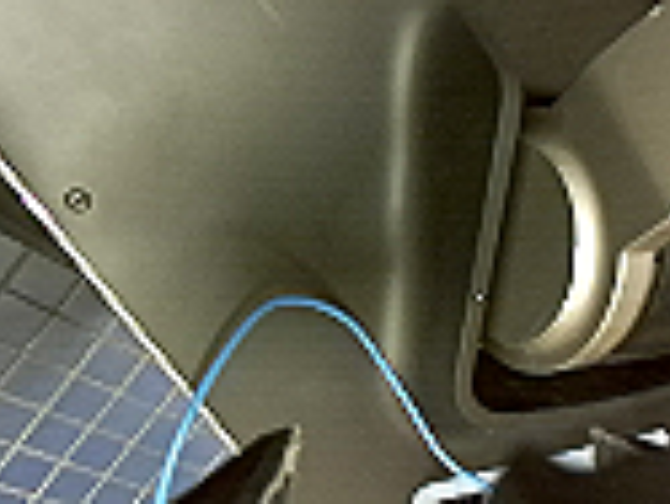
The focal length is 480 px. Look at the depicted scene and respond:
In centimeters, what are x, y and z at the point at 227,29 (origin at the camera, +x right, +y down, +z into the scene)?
(-4.4, -9.2, 20.4)

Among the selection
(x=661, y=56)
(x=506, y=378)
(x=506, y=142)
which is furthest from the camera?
(x=506, y=378)

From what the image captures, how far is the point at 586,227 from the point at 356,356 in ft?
0.416

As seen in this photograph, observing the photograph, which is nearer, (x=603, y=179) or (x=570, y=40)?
(x=603, y=179)

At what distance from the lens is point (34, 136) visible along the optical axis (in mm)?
188

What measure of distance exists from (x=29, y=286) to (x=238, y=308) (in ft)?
1.207

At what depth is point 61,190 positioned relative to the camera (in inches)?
7.63

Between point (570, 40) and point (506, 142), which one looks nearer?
point (506, 142)

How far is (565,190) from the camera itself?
0.187 m

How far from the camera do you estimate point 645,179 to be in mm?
165

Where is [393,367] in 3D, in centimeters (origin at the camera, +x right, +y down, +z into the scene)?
(3.1, 6.1, 25.2)

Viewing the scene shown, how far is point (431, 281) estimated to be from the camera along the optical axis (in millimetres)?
238

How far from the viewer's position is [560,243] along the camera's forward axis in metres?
0.192

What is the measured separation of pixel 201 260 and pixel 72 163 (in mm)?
61

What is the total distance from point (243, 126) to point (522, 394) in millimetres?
215

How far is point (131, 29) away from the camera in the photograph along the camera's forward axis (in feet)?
0.634

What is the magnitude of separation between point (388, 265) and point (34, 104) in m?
0.162

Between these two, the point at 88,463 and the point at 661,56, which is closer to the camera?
the point at 661,56

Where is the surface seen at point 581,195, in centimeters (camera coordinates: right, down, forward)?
(9.7, -2.2, 18.3)

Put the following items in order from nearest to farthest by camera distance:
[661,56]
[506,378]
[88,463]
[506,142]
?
[661,56], [506,142], [506,378], [88,463]

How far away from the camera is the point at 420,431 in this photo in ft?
0.886

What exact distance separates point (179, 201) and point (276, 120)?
5.5 centimetres

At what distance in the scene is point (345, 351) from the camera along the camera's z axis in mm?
246
